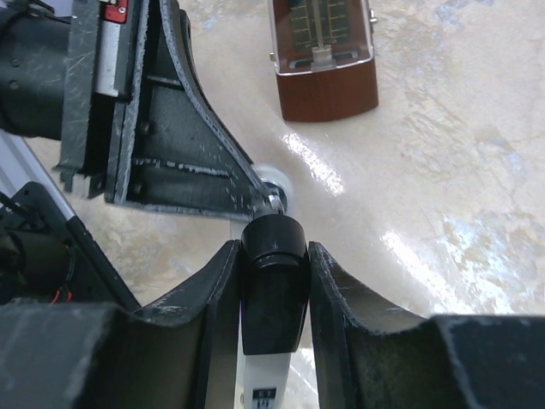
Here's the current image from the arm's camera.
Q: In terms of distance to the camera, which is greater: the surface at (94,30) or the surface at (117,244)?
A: surface at (117,244)
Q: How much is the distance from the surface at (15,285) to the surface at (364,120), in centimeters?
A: 33.8
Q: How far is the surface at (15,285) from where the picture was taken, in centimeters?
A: 27.9
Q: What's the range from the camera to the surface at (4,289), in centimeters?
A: 27.1
